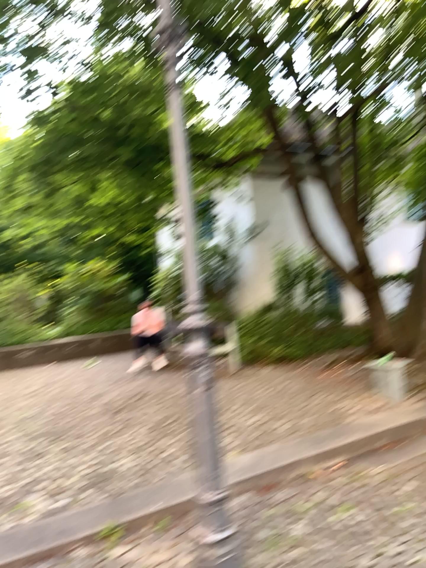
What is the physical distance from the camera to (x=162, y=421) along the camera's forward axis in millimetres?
4664

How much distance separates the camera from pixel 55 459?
3.82 meters

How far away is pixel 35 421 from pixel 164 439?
1.66m

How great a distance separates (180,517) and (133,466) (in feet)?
2.62

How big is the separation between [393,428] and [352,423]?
15.1 inches

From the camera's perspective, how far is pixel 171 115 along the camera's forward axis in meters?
2.14

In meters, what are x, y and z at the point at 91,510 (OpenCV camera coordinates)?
(-0.74, 1.42, 2.90)

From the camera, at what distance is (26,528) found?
269cm

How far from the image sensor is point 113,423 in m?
4.70

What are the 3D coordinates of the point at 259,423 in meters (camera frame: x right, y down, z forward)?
(0.45, 1.38, 4.50)

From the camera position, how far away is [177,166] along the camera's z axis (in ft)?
6.96

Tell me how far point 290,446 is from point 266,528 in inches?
48.7

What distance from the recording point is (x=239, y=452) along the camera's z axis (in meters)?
3.80

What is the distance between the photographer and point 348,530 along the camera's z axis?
2674 mm

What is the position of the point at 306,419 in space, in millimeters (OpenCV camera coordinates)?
(908, 1365, 4582)

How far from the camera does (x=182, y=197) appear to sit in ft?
7.17
